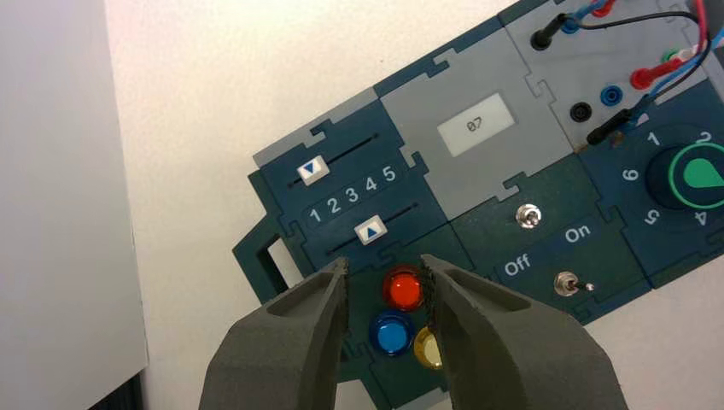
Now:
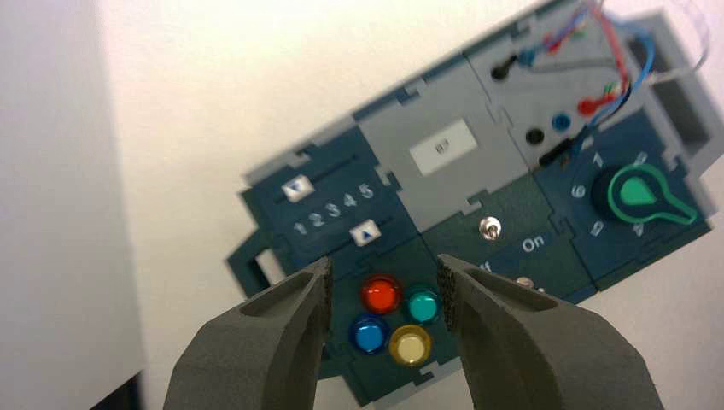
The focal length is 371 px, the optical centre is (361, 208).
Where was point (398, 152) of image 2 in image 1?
[425, 130]
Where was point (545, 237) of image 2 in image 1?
[592, 227]
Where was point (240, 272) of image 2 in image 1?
[247, 263]
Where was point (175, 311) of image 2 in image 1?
[180, 305]
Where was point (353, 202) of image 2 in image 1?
[374, 186]
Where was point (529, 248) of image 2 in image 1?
[573, 238]
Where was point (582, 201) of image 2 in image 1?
[635, 185]
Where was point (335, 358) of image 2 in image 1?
[353, 359]
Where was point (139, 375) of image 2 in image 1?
[142, 373]
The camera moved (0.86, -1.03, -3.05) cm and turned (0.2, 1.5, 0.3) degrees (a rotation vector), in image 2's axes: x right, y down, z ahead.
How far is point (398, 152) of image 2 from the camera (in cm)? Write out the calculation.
Same point in image 1: (425, 130)
Lens distortion: small
With the camera's turn undone = (425, 130) rotated by (-0.2, -1.5, -0.3) degrees = (415, 131)
Shift in y = 131 − 152 = -21 px
Pixels from centre = 131 − 208 = -77 px
Depth = (focal length × move down − pixels from centre × move ahead) ÷ shift = (371 × (-1.03) − (-77) × (-3.05)) ÷ (-21) = (-382.13 − 234.85) ÷ (-21) = -616.98 ÷ (-21) = 29.4 cm
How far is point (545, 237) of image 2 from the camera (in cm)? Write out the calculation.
Same point in image 1: (592, 227)
Lens distortion: small
With the camera's turn undone = (592, 227) rotated by (-0.2, -1.5, -0.3) degrees = (579, 227)
Shift in x = 579 − 545 = 34 px
Pixels from centre = 579 − 361 = 218 px
Depth = (focal length × move right − pixels from centre × move ahead) ÷ shift = (371 × 0.86 − 218 × (-3.05)) ÷ 34 = (319.06 − (-664.9)) ÷ 34 = 983.96 ÷ 34 = 28.9 cm
